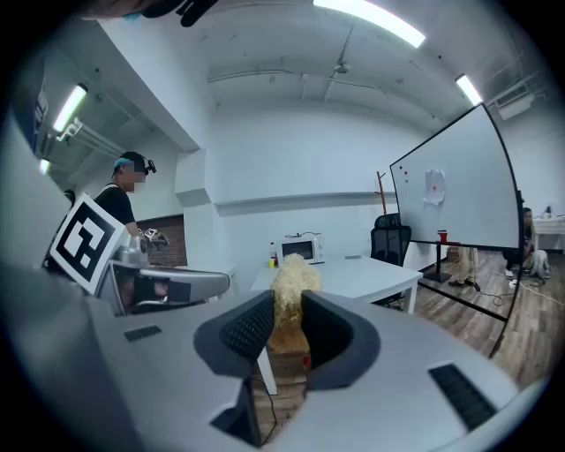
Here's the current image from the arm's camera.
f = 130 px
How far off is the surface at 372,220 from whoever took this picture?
171 centimetres
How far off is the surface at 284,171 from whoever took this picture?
152 centimetres
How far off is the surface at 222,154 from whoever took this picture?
149 centimetres
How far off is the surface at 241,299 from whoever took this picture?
8 centimetres
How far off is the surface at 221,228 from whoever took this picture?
158 centimetres
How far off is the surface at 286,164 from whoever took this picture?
153 centimetres
